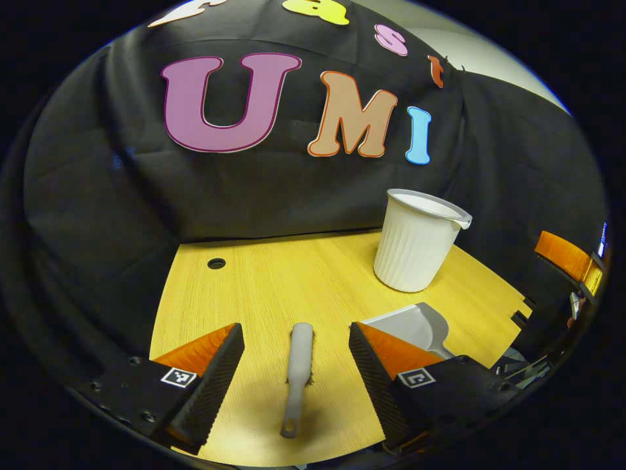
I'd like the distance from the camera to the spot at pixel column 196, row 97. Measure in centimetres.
About 28.9 cm
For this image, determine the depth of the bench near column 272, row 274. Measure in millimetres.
About 477 mm
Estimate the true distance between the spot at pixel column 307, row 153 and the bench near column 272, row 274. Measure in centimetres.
About 34.2 cm
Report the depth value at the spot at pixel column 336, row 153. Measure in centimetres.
About 49.3 cm
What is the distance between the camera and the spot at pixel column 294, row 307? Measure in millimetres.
About 391 mm
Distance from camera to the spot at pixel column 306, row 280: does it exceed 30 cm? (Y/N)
Y
